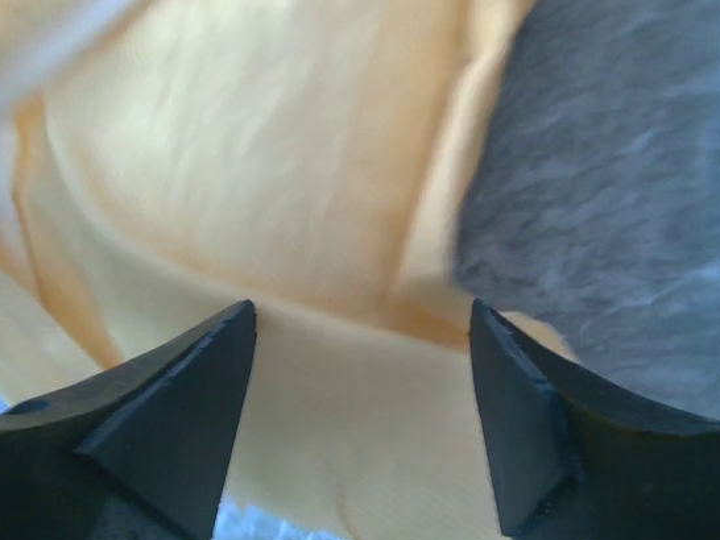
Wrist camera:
Query: which one closer to camera, the surface at (120,74) or the surface at (489,408)?
Result: The surface at (489,408), I think.
Query: which one closer to camera, the surface at (715,240) or the surface at (92,482)?
Result: The surface at (92,482), I think.
Query: which one closer to camera, the surface at (239,146) or the surface at (600,331)?
Result: The surface at (239,146), I think.
